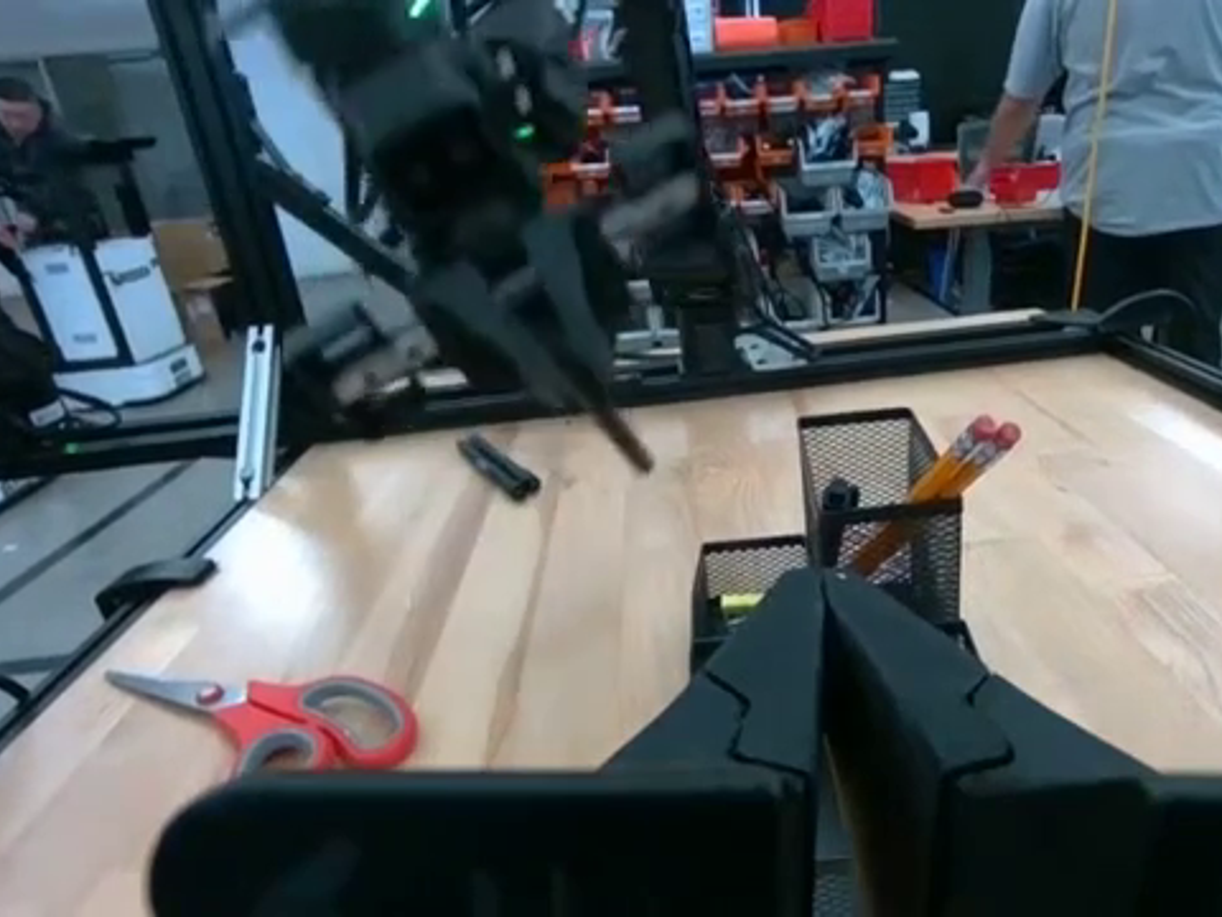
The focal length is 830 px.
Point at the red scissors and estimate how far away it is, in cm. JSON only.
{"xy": [276, 722], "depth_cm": 35.0}
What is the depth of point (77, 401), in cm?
70.8
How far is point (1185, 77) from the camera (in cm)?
133.9
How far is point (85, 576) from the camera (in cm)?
217.0
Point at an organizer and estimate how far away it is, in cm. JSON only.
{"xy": [869, 447], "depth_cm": 37.9}
